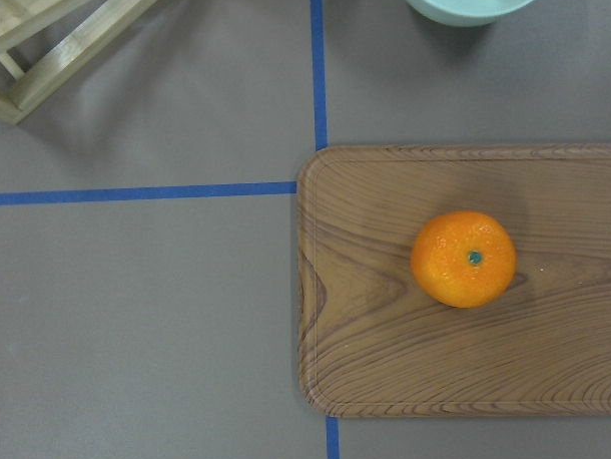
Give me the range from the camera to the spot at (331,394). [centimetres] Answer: ~36.7 cm
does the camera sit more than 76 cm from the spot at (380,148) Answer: No
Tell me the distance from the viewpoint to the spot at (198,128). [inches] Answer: ~15.4 in
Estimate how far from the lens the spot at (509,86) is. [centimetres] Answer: ~38.9 cm
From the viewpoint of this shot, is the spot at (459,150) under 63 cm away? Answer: Yes
